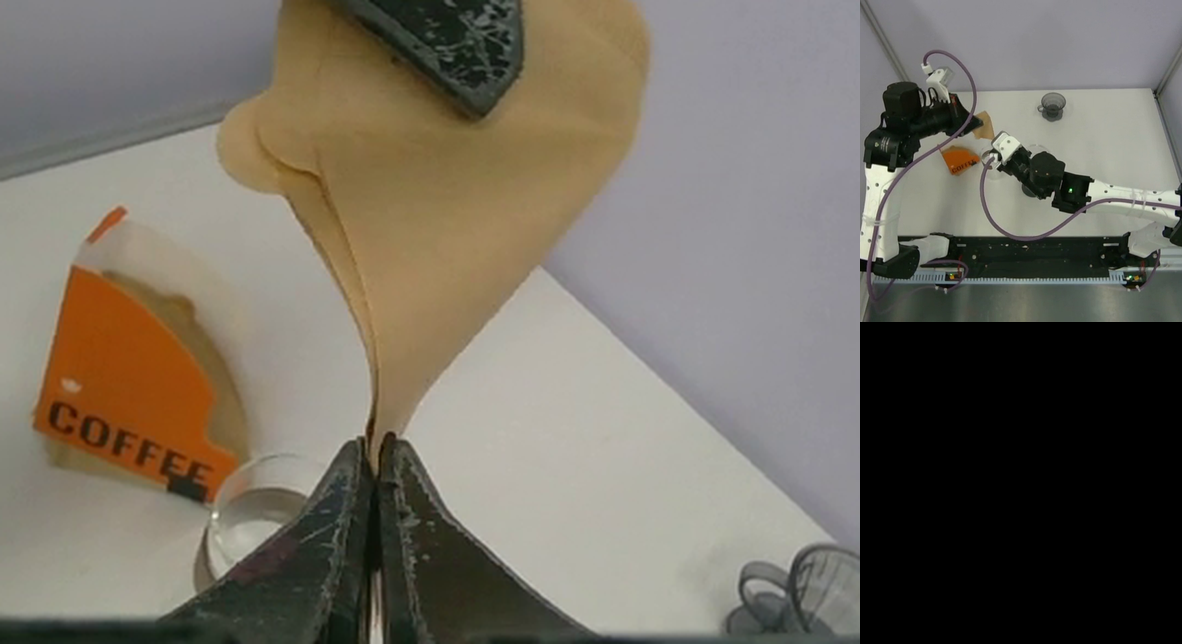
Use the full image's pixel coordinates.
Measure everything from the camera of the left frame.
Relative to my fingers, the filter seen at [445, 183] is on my right.
